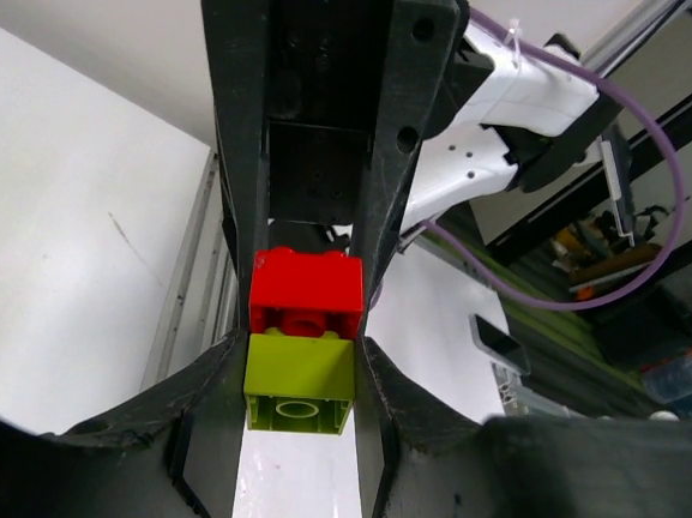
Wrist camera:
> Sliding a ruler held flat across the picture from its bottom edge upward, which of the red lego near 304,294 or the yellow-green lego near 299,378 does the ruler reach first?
the yellow-green lego
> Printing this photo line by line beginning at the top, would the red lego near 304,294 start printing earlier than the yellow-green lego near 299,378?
yes
